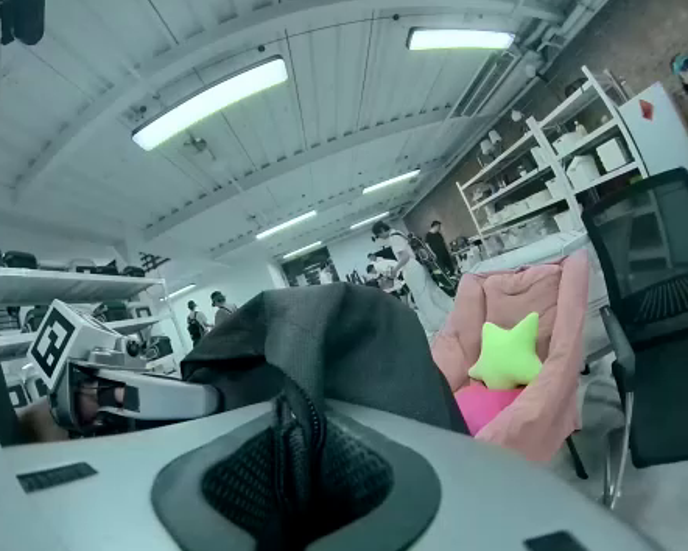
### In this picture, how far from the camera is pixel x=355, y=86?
About 87.7 in.

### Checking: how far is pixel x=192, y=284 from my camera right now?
About 179.9 in.

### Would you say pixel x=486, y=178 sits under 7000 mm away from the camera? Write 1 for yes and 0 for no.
1

